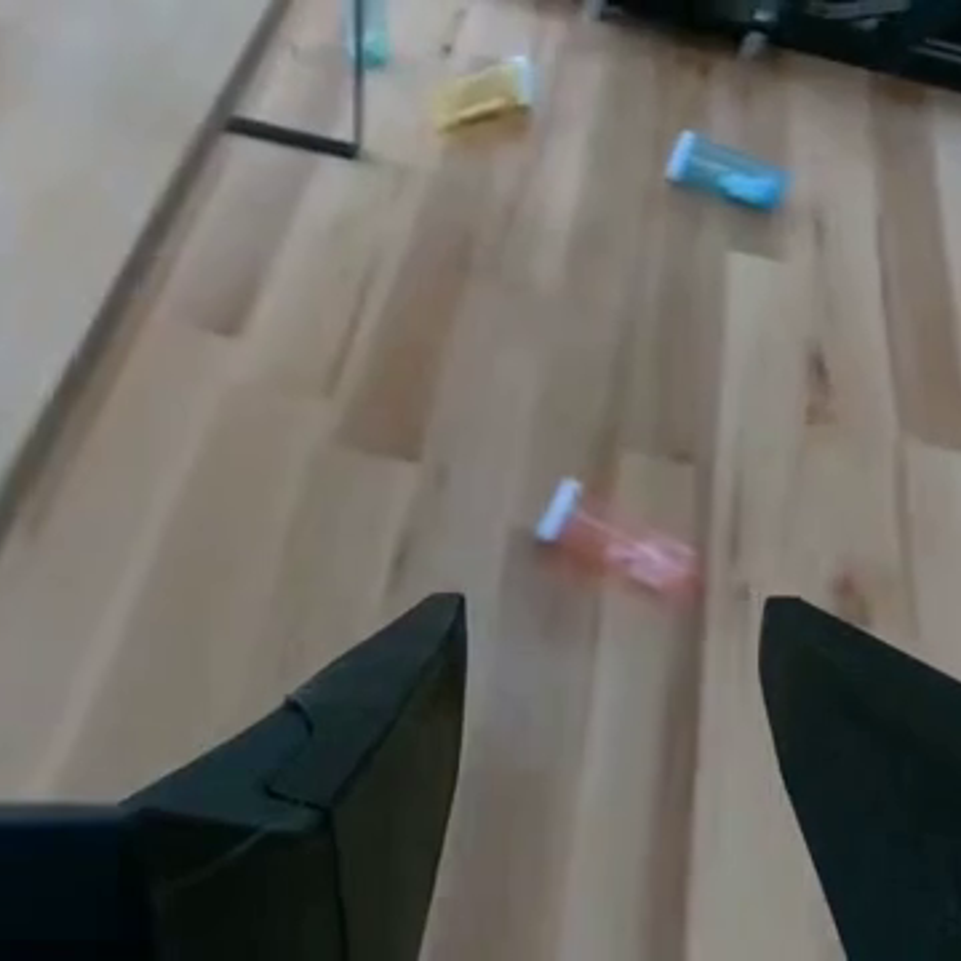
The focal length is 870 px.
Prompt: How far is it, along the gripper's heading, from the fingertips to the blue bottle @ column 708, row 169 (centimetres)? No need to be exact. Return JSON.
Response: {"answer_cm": 41}

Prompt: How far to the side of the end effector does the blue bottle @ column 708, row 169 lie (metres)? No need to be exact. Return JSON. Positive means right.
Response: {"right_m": 0.08}

